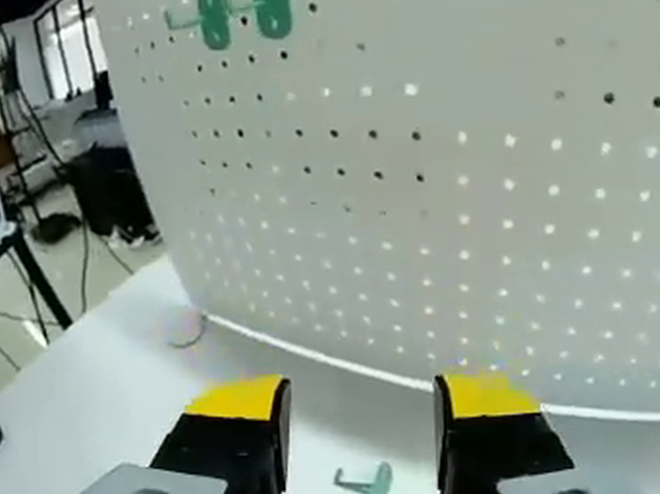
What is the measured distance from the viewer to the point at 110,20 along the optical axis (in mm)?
284

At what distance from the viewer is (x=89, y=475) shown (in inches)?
11.61

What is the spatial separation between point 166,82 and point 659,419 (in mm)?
490

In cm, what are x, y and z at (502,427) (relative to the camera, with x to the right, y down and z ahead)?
(3.7, 4.2, 7.9)

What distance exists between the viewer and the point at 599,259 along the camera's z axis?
7.74 inches

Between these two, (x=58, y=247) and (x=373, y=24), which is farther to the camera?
(x=58, y=247)

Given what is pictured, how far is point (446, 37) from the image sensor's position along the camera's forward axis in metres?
0.173

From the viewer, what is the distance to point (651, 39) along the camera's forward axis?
12.1 cm

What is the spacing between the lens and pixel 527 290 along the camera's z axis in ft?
0.765

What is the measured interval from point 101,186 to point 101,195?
8.1cm

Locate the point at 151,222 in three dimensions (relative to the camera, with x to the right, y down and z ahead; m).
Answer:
(-1.144, -0.124, 2.441)

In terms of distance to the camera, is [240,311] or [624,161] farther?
[240,311]

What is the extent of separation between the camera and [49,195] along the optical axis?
3.592 meters

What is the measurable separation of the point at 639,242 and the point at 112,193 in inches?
100.26

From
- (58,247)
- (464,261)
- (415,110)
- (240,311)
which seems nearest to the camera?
(415,110)

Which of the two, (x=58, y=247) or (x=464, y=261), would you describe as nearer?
(x=464, y=261)

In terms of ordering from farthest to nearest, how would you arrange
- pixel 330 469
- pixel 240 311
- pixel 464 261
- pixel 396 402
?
1. pixel 240 311
2. pixel 396 402
3. pixel 330 469
4. pixel 464 261

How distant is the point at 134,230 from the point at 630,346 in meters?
2.589

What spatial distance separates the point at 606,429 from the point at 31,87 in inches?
289.49

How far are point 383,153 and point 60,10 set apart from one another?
674.9cm

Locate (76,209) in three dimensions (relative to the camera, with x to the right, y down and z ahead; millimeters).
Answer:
(-2222, -247, 3066)

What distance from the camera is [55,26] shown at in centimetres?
455.9

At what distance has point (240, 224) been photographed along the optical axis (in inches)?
13.22
